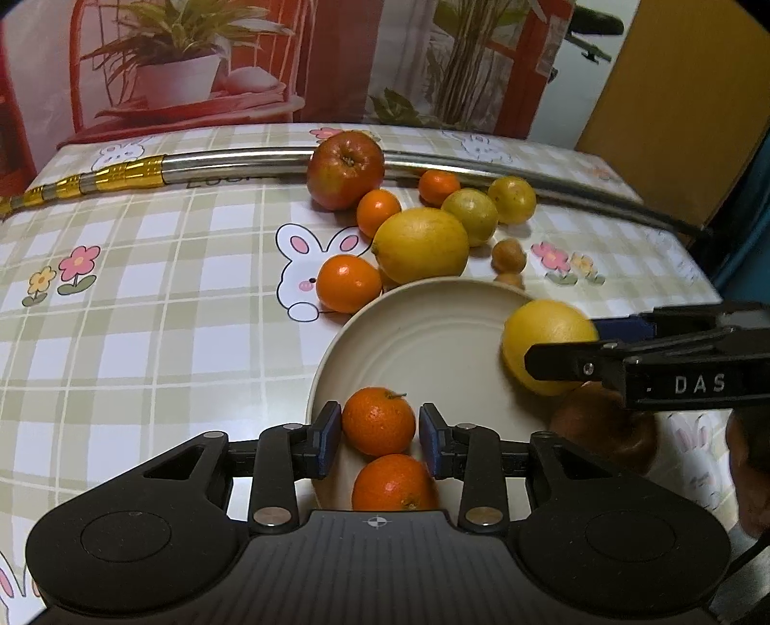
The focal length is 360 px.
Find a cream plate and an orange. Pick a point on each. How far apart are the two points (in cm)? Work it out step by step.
Cream plate: at (426, 341), depth ~ 21.4 cm
Orange: at (349, 283), depth ~ 20.4 cm
Gap across the image ~ 5.7 cm
Depth gap = 21.4 - 20.4 = 1.0 cm
Straight-line distance = sqrt(gap across the image**2 + depth gap**2) = sqrt(5.7**2 + 1.0**2) = 5.8 cm
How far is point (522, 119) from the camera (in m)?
0.646
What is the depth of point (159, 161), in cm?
25.8
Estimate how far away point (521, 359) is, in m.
0.190
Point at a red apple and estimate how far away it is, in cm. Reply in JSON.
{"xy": [346, 166], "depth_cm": 24.3}
